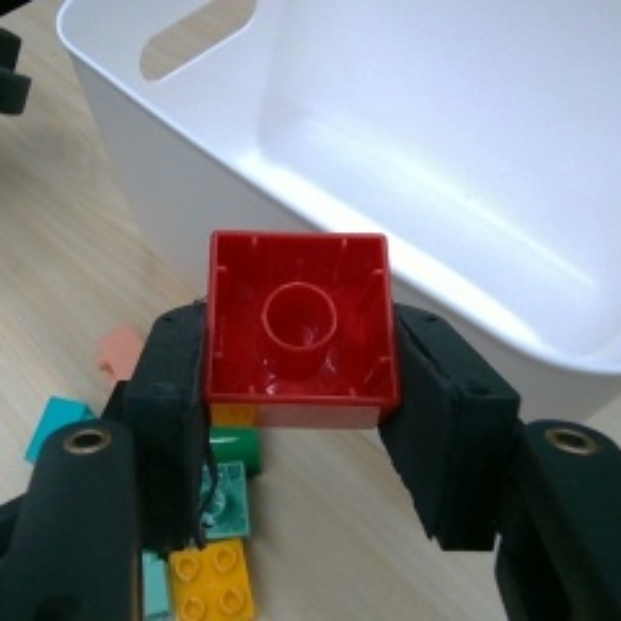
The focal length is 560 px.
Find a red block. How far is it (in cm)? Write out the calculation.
Location: (301, 366)
Opposite edges: (208, 331), (392, 331)
Size in pixels = 392 - 208 = 184 px
True size: about 3.1 cm
Distance = focal length * true size / size in pixels = 560 * 3.1 / 184 = 9.4 cm
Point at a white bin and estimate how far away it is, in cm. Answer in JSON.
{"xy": [552, 135], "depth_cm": 28.4}
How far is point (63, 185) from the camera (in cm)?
38.8
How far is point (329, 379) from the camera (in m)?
0.098
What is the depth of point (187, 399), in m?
0.073
